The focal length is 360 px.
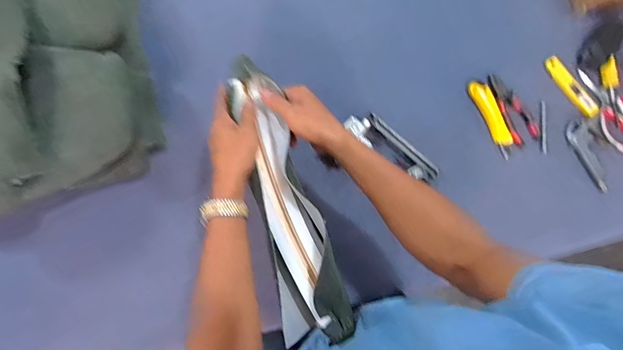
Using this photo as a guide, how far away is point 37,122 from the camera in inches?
22.11

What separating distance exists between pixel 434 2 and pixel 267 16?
0.37 metres

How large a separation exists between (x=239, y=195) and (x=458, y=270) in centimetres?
27.6

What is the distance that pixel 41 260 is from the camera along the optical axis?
26.58 inches

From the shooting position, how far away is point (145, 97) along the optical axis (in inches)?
26.08

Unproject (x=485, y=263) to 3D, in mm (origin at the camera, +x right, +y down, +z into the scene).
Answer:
(194, 99, 407)

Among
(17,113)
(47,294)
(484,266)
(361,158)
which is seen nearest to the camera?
(484,266)

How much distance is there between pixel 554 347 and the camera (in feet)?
0.76

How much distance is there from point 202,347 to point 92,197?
505 mm

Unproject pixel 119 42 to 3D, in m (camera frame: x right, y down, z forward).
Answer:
(-0.353, -0.243, 0.639)

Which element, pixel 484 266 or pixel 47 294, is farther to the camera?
pixel 47 294

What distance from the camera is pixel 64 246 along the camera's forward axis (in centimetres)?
69.1

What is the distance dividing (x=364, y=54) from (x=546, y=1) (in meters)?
0.38

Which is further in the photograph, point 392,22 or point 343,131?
point 392,22

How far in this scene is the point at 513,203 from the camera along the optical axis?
712mm

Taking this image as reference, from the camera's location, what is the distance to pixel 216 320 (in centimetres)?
36.1

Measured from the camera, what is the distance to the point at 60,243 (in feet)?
2.25

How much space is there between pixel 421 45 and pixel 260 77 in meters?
0.42

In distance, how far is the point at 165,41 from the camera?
31.62 inches

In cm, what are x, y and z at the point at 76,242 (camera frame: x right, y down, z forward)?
(-46.9, 13.3, 70.1)

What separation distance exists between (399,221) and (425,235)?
3.5 centimetres

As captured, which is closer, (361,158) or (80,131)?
(361,158)

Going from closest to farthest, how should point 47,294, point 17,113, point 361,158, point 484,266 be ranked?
point 484,266
point 361,158
point 17,113
point 47,294
